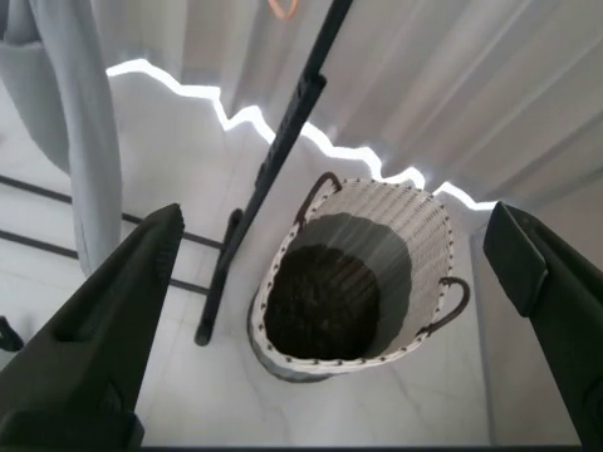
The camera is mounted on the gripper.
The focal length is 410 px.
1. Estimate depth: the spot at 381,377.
About 119.4 centimetres
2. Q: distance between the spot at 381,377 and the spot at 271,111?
About 94.0 centimetres
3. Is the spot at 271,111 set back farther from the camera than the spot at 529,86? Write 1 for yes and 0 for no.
1
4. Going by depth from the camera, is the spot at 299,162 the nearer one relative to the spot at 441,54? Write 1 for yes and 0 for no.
0
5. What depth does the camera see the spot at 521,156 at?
About 143.1 centimetres
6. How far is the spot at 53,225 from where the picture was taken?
About 106.2 centimetres
